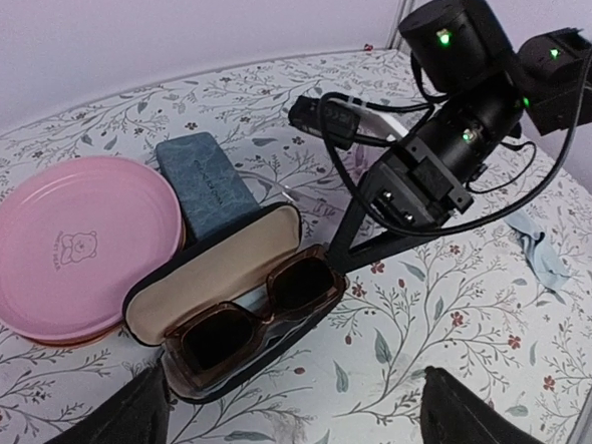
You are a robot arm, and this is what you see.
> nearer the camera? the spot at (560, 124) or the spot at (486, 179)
spot at (560, 124)
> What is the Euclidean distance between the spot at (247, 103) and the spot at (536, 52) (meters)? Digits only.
0.383
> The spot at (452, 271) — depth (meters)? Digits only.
0.334
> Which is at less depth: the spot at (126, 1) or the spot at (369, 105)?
spot at (369, 105)
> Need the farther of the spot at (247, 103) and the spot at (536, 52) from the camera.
spot at (247, 103)
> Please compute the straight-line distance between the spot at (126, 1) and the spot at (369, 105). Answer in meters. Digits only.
0.414
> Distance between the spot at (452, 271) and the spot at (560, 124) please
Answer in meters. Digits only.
0.190
